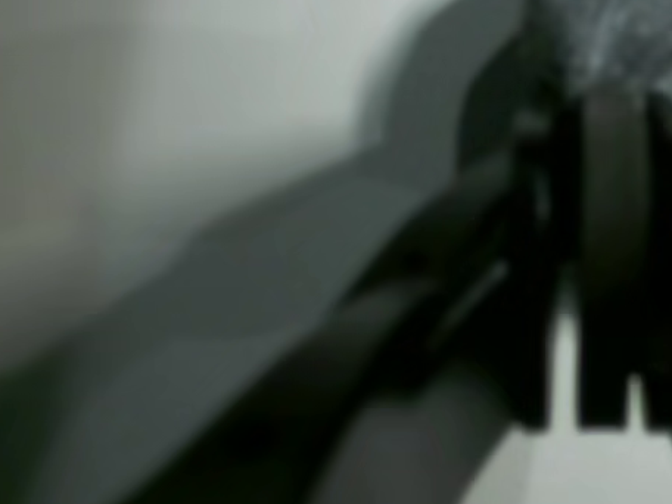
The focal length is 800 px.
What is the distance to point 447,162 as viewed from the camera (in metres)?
0.129

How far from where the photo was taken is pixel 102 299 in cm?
12.6

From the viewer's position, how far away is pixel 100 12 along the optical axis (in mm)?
120

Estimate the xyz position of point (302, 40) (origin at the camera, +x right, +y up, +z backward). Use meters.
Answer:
(-0.004, 0.031, -0.124)

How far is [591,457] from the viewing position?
140 mm

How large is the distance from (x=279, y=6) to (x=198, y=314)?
0.151ft

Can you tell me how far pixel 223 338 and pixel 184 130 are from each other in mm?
30

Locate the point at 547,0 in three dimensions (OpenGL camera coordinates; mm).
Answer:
(34, 41, -126)

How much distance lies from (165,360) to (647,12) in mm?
92

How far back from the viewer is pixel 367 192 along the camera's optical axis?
12.8 centimetres

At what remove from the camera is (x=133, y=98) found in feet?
0.400

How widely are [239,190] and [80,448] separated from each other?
41mm

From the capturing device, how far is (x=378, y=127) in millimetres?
127

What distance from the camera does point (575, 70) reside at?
4.93 inches

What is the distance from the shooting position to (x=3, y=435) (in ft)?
0.413

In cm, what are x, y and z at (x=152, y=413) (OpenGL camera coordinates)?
(-2.4, -2.3, -12.9)
